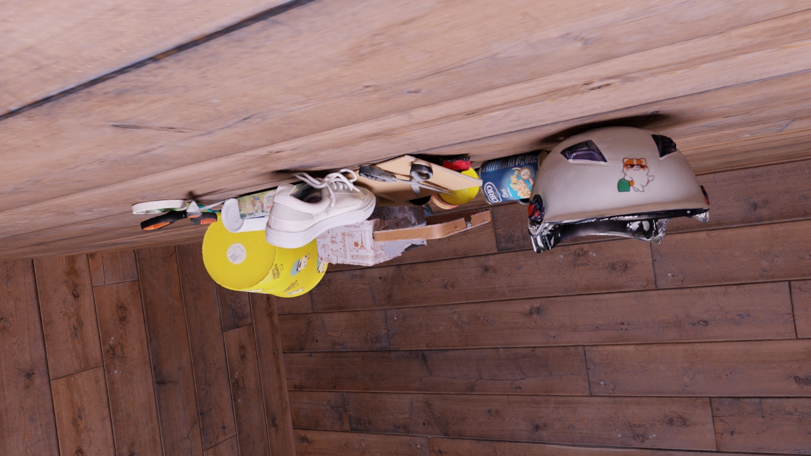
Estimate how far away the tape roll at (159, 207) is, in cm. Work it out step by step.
Edge pixels: (132, 208), (187, 204)
True size across the view ≈ 9.3 cm
Size in pixels = √((187 − 132)² + (208 − 204)²) = 55 px
Focal length ≈ 580 px
Distance from the camera = focal length × true size ÷ size in pixels = 580 × 9.3 ÷ 55 = 98.1 cm
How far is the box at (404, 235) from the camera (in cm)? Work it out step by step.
Edge pixels: (340, 264), (486, 209)
True size across the view ≈ 26.5 cm
Size in pixels = √((486 − 340)² + (264 − 209)²) = 156 px
Distance from the camera = focal length × true size ÷ size in pixels = 580 × 26.5 ÷ 156 = 98.5 cm
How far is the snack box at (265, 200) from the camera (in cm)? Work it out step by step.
Edge pixels: (238, 210), (320, 191)
True size across the view ≈ 15.1 cm
Size in pixels = √((320 − 238)² + (210 − 191)²) = 84 px
Distance from the camera = focal length × true size ÷ size in pixels = 580 × 15.1 ÷ 84 = 104.3 cm
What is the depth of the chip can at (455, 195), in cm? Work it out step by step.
Edge pixels: (437, 206), (477, 173)
True size across the view ≈ 9.6 cm
Size in pixels = √((477 − 437)² + (206 − 173)²) = 52 px
Distance from the camera = focal length × true size ÷ size in pixels = 580 × 9.6 ÷ 52 = 107.1 cm
